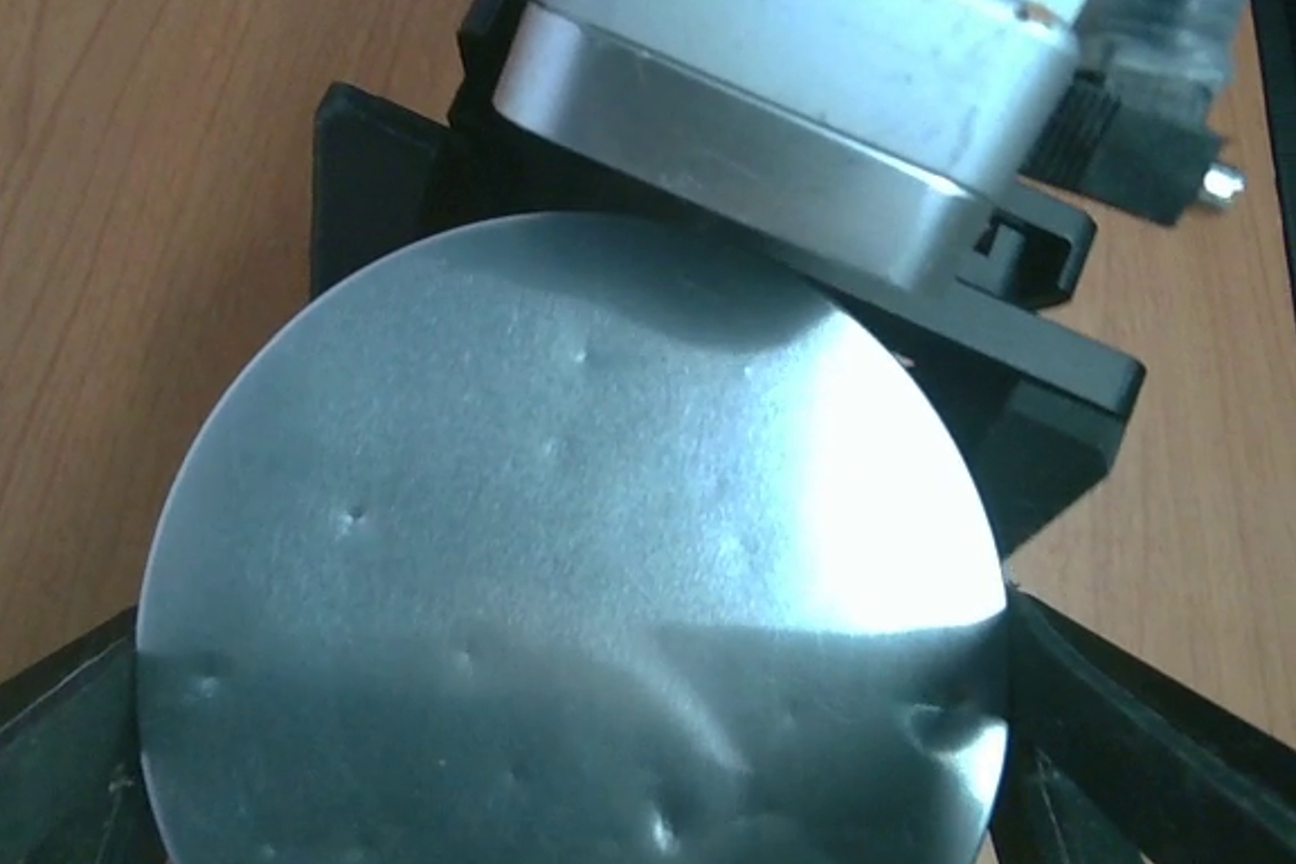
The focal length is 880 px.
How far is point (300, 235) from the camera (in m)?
0.205
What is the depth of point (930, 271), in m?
0.067
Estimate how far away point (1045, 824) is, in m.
0.079
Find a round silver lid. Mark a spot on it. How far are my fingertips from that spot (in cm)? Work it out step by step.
Where the fingertips would meet: at (578, 659), depth ≈ 9.5 cm
Round silver lid: at (572, 556), depth ≈ 8.7 cm
Ahead = object depth - fingertip depth = 8.7 - 9.5 = -0.8 cm
Right of the fingertips ≈ -0.1 cm
Down from the fingertips ≈ -1.3 cm
Straight-line distance = sqrt(ahead^2 + right^2 + down^2) = sqrt((-0.8)^2 + (-0.1)^2 + (-1.3)^2) = 1.5 cm
